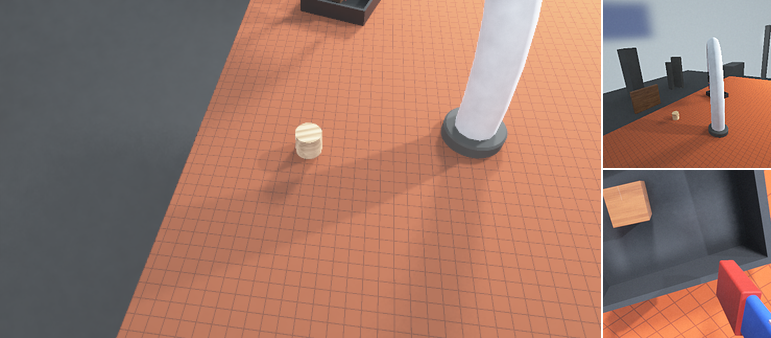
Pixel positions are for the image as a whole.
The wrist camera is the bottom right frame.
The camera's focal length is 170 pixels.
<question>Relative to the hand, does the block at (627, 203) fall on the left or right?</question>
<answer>left</answer>
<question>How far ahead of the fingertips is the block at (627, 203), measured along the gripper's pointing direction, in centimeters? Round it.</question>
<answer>2</answer>
